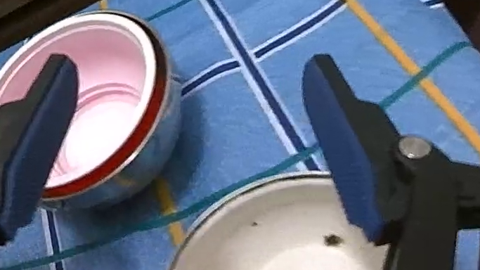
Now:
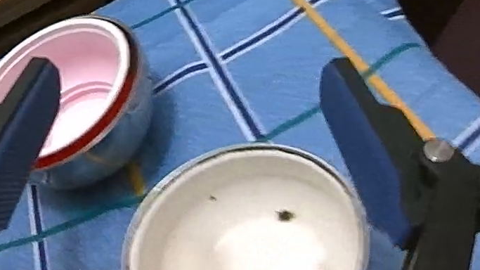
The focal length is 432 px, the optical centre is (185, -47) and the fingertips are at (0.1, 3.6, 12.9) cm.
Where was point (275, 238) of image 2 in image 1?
[323, 265]
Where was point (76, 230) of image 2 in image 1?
[99, 252]
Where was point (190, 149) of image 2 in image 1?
[224, 162]
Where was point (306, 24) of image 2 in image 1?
[348, 18]
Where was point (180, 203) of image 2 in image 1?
[221, 232]
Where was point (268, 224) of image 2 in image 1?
[315, 250]
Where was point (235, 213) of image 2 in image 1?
[279, 239]
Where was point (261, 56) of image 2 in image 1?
[299, 54]
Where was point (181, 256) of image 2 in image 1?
out of view
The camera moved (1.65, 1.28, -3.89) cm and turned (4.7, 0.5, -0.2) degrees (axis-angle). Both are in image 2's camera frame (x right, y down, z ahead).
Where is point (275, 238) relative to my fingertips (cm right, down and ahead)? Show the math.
Same point in image 1: (323, 265)
Lens distortion: too large to triangulate
Estimated depth ≈ 18.6 cm
Right of the camera ≈ 4.7 cm
Down from the camera ≈ 14.9 cm
From the fingertips = (right, down, depth) - fingertips = (4.7, 14.9, 18.6) - (0.1, 3.6, 12.9) = (4.6, 11.3, 5.7) cm
If I closed now, would that point be between the fingertips? no
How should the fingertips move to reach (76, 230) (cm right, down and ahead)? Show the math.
Same point in image 1: (99, 252)
Lens distortion: too large to triangulate
Estimated depth ≈ 22.6 cm
Right of the camera ≈ -6.9 cm
Down from the camera ≈ 17.5 cm
From the fingertips = (right, down, depth) - fingertips = (-6.9, 17.5, 22.6) - (0.1, 3.6, 12.9) = (-7.0, 13.9, 9.7) cm
If I closed now, would that point be between the fingertips? no
